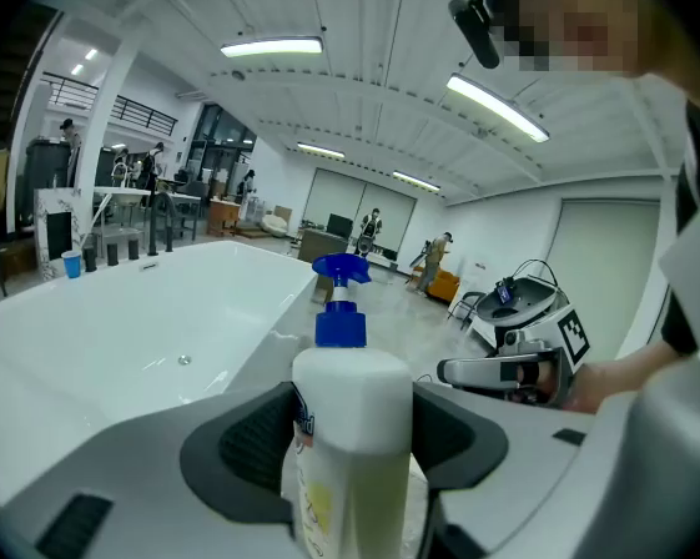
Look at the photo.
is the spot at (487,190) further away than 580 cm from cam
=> Nope.
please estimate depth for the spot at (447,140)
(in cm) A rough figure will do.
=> ~268 cm.
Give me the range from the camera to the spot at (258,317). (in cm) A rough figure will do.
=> ~124 cm.
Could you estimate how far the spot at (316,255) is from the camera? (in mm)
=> ~1954 mm.
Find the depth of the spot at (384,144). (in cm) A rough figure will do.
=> ~367 cm.
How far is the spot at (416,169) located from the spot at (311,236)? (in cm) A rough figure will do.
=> ~360 cm.
